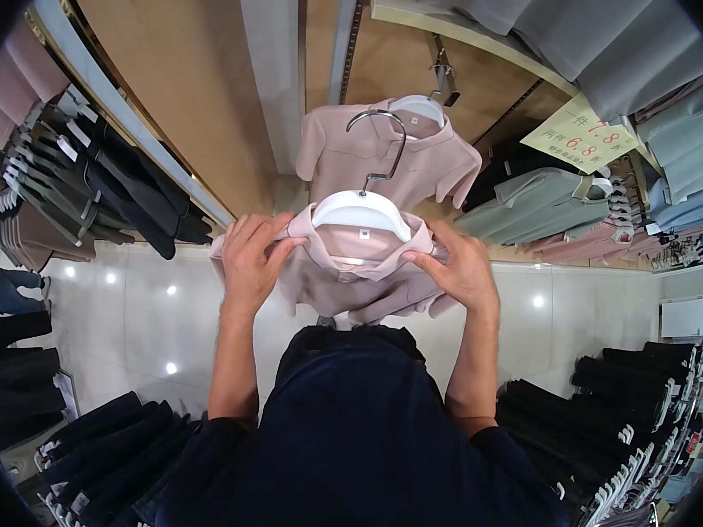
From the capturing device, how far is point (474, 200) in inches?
47.75

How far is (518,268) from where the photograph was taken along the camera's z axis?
5.782ft

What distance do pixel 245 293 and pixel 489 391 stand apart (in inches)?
15.46

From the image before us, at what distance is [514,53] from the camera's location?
242 mm

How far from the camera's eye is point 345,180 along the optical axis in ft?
2.63

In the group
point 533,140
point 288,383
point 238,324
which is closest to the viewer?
point 238,324

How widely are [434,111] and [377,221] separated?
1.084 ft

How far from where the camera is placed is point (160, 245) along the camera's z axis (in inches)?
23.32

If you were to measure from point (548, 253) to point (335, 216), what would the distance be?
1829 millimetres

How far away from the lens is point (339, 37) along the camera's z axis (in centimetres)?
52.6

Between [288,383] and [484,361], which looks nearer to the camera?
[484,361]

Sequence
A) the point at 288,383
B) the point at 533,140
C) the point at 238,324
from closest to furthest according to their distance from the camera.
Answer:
the point at 238,324, the point at 288,383, the point at 533,140

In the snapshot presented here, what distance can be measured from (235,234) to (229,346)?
15.7 centimetres

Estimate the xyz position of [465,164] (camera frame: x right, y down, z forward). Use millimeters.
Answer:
(293, -252, 612)

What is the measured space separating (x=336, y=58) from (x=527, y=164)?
854 millimetres

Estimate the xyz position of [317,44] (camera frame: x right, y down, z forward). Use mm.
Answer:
(-96, -596, 548)

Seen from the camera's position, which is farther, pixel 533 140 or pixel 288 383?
pixel 533 140

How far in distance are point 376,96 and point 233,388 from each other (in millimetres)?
877

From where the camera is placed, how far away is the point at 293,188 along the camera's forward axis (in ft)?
5.31

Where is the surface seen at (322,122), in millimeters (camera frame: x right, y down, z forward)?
(-67, -320, 549)

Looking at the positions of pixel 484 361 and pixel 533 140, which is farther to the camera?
pixel 533 140

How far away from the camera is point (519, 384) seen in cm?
153.0

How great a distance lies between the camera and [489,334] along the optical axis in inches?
13.03
